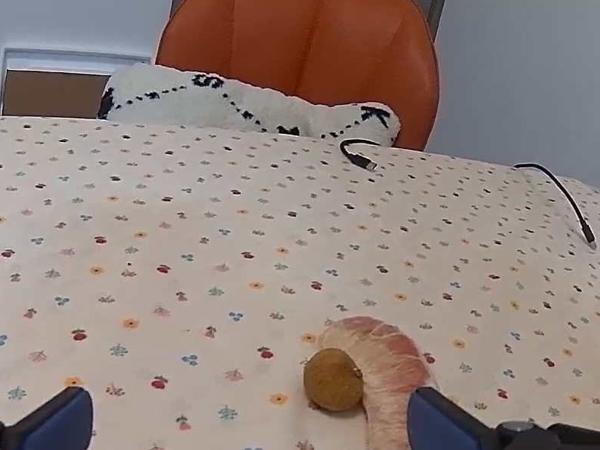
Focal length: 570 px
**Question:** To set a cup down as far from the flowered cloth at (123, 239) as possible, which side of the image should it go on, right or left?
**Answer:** right

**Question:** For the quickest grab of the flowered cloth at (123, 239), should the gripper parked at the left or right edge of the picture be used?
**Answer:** left

